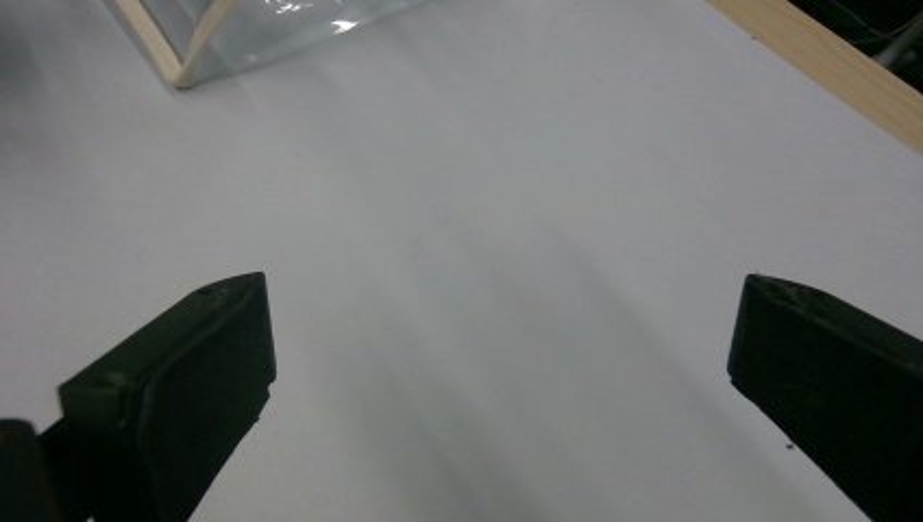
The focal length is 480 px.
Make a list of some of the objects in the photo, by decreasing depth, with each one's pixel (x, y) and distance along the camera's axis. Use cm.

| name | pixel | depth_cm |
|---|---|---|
| wooden frame | [821, 55] | 34.4 |
| wooden frame | [179, 70] | 24.4 |

